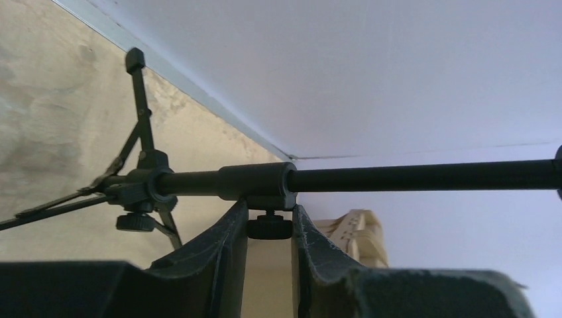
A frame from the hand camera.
The locking knob at [270, 229] and the surface at [309, 209] sit about 730 mm from each other.
The surface at [33, 234] and the surface at [250, 119] sit about 382 mm from each other.
The surface at [11, 154] and the surface at [43, 142] sit about 19 mm from each other.
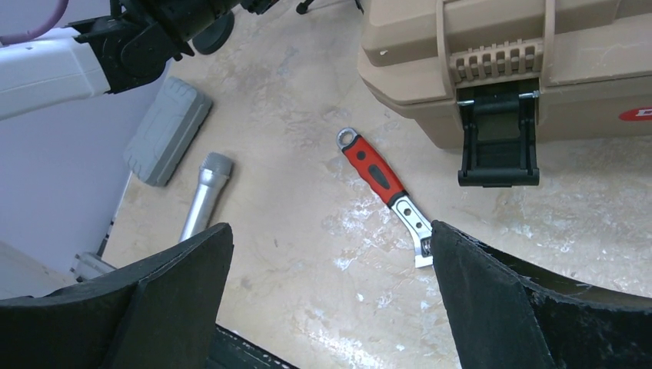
The surface at [167, 227] and the red wrench at [380, 179] sit about 422 mm from each other.
The surface at [78, 103] and the surface at [131, 206] sit about 231 mm from each other.
The surface at [551, 354] and the surface at [493, 267] sit about 27 mm from each other.
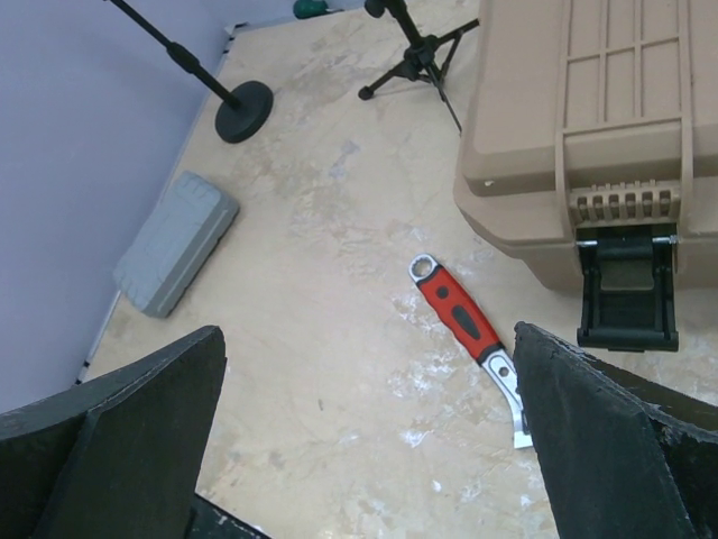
The surface at [504, 421] and the wrench at [456, 314] sit about 104 mm from each other.
The surface at [0, 423] and the surface at [392, 241] sit about 485 mm from each other.
The surface at [177, 467] and the surface at [201, 35] sit about 964 mm from each other.
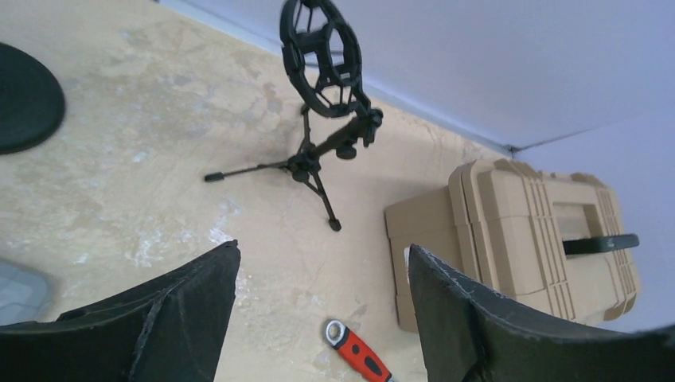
The small tripod stand at [302, 162] and the red-handled wrench at [358, 350] sit about 269 mm from each other.
The tan toolbox at [518, 231] and the surface at [438, 248] sit about 107 mm from each other.
The surface at [286, 105] and the surface at [462, 336] sit about 472 mm from each other.
